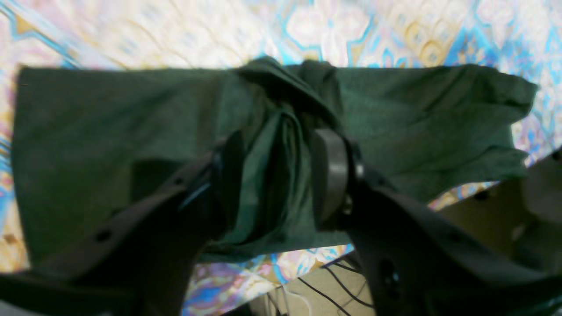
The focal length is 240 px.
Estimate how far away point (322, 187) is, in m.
0.096
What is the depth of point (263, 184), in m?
0.180
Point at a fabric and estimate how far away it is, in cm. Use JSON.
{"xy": [139, 121], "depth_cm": 15.7}
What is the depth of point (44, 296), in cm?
3.9
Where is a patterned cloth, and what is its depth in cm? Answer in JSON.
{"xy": [127, 34], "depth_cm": 16.1}
